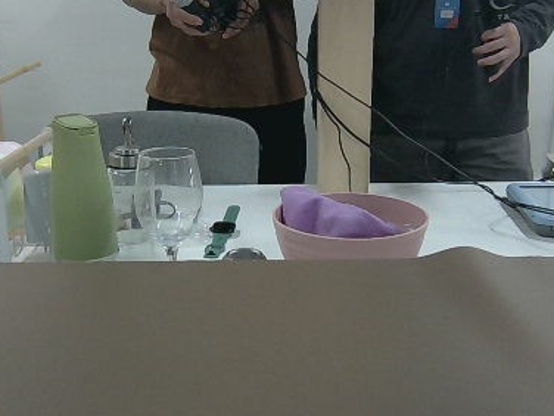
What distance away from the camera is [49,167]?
0.850 metres

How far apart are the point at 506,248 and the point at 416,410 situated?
2.076 ft

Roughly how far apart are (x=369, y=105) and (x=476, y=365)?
0.816 metres

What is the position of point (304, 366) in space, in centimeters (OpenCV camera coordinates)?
(2.0, 11.4, 49.1)

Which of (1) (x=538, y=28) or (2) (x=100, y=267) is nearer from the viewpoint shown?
(2) (x=100, y=267)

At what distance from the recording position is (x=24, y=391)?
462mm

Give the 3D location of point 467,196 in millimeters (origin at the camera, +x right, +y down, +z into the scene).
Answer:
(359, -21, 1285)

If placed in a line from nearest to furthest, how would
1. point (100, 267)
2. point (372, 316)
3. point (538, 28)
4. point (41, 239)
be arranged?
point (372, 316), point (100, 267), point (41, 239), point (538, 28)

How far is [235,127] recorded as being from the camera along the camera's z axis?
4.525 feet

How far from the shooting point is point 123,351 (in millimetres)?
515

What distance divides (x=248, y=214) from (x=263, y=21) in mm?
633

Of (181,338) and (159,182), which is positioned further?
(159,182)

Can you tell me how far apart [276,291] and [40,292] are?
21.2 cm

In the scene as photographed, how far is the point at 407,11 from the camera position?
151.5cm

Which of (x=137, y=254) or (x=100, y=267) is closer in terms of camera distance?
(x=100, y=267)

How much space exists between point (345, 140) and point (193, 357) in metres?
0.806

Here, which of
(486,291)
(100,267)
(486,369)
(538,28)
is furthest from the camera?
(538,28)

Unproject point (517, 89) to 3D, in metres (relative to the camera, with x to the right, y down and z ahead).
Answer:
(0.564, -0.278, 1.603)

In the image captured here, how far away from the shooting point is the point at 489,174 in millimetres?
1628

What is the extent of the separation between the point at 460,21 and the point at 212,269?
1050 mm

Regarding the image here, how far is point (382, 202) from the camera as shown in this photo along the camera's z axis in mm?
934

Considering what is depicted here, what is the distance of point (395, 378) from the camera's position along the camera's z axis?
475 mm

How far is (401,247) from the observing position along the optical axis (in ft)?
2.566
